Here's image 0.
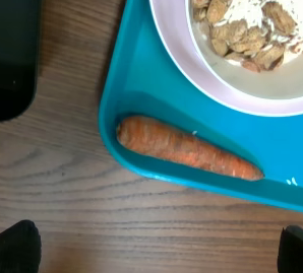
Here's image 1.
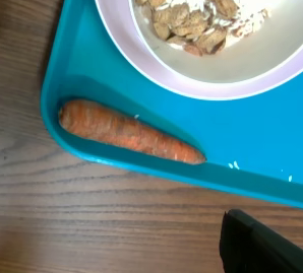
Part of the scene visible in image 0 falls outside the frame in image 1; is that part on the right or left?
Left.
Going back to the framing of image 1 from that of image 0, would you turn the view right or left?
Right.
